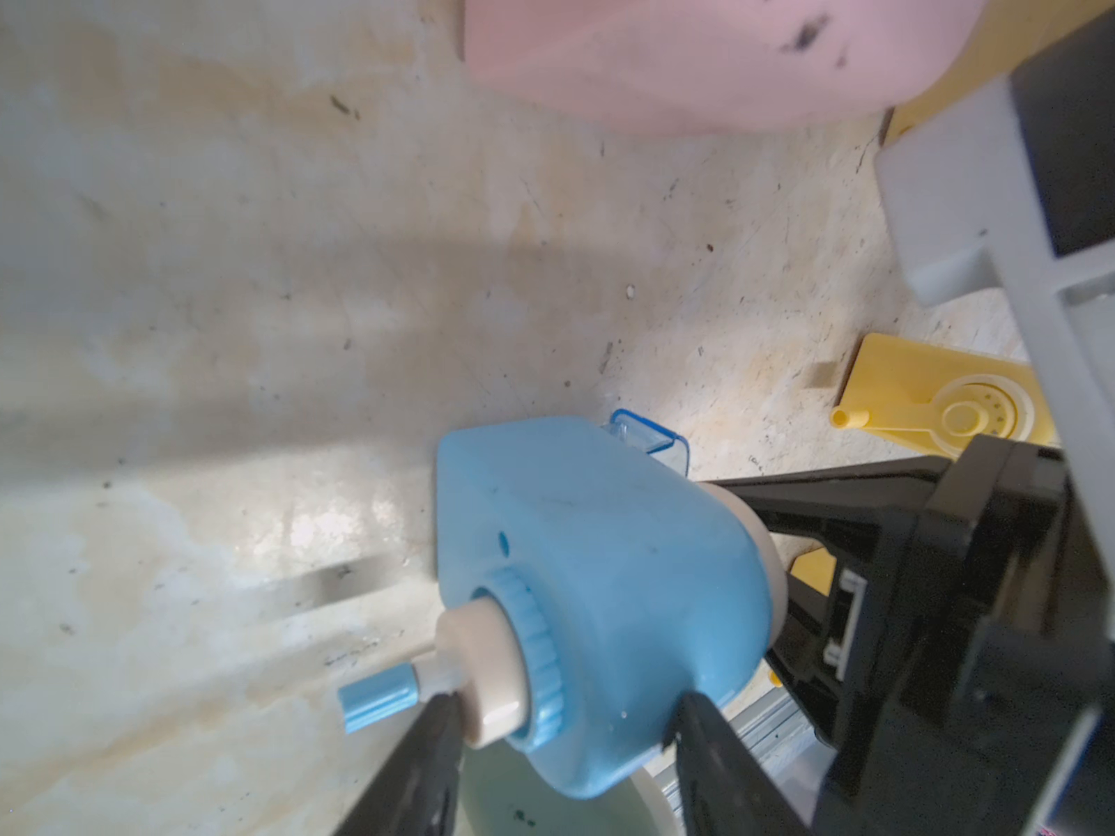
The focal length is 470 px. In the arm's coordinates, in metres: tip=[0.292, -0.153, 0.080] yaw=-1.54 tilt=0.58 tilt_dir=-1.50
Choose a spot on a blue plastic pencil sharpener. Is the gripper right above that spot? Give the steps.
Blue plastic pencil sharpener: at (592, 579)
Going straight down, the gripper lands at: (548, 697)
Gap right in the picture ≈ 0.011 m
Gap up in the picture ≈ 0.024 m
Picture right, in the arm's axes = (cos(yaw), sin(yaw)) = (cos(-1.54), sin(-1.54)) = (0.031, -1.000)
Picture up, in the arm's axes = (-sin(yaw), cos(yaw)) = (1.000, 0.031)
Move = gap right × picture right + gap up × picture up = 0.011 × (0.031, -1.000) + 0.024 × (1.000, 0.031) = (0.024, -0.010) m
Target = tip + move = (0.292, -0.153) + (0.024, -0.010) = (0.316, -0.163) m
Length of the move = √(0.024² + (-0.010)²) = 0.026 m
Lined up (within 0.02 m)? 0.026 ≥ 0.02, so no
